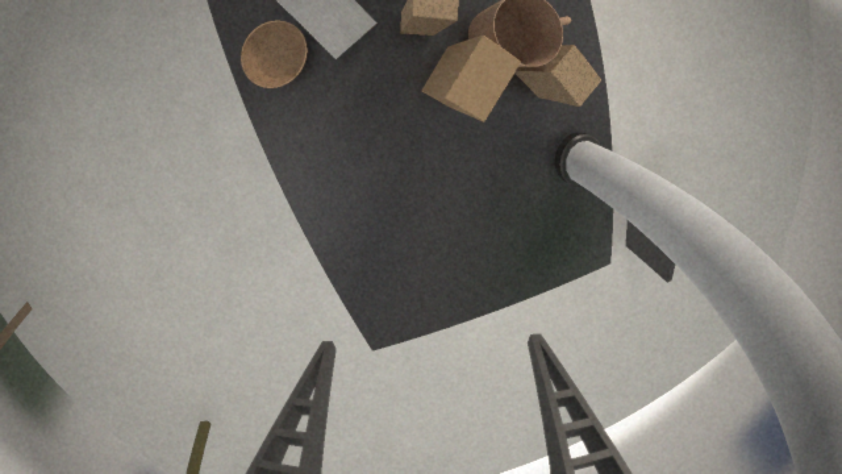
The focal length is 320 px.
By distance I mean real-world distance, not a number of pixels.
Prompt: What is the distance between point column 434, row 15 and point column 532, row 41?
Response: roughly 18 centimetres

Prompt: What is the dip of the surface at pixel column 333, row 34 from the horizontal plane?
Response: roughly 0°

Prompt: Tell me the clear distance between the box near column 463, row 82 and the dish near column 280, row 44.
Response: roughly 15 centimetres

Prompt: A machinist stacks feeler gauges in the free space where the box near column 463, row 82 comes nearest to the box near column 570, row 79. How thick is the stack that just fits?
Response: roughly 6 centimetres

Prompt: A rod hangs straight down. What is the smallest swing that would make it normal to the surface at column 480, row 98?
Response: roughly 0°

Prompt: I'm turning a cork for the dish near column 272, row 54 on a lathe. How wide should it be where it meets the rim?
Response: roughly 8 centimetres

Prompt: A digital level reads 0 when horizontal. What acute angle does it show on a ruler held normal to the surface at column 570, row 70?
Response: roughly 90°

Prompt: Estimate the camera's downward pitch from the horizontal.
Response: roughly 60°

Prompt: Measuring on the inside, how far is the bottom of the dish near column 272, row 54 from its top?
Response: roughly 3 centimetres

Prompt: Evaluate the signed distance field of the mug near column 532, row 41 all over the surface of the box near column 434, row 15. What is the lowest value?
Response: roughly 5 centimetres

